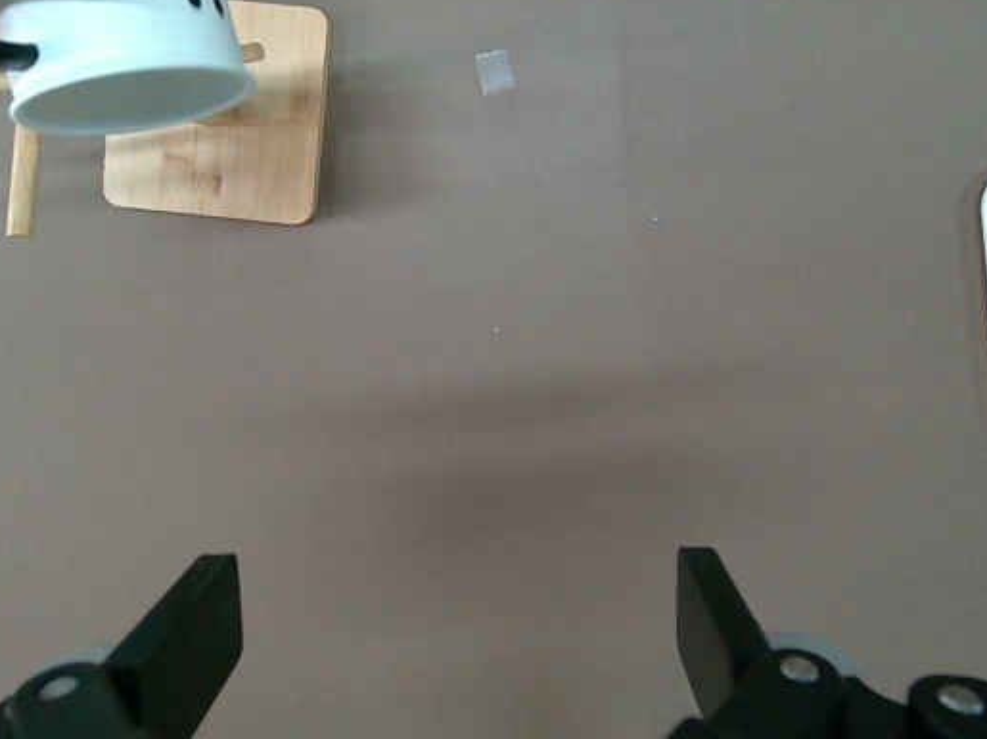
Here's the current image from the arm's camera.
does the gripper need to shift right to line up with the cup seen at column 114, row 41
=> no
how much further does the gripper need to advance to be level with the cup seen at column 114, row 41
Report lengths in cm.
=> I'd say 10.8 centimeters.
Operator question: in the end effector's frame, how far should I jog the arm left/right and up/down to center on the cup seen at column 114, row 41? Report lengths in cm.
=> Move 12.9 centimeters left and 14.1 centimeters up.
